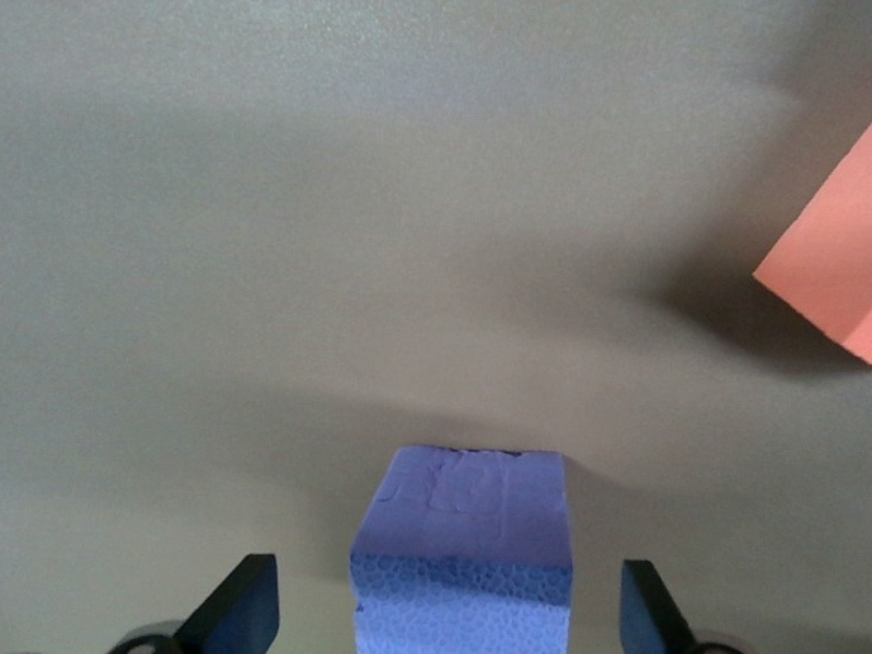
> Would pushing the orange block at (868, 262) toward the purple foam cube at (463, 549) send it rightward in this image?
no
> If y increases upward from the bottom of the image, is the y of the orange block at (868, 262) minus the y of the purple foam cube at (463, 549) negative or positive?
positive
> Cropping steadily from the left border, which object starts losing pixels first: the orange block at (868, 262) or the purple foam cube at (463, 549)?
the purple foam cube
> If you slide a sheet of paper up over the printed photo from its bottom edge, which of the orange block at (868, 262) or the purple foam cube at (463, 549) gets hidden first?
the purple foam cube
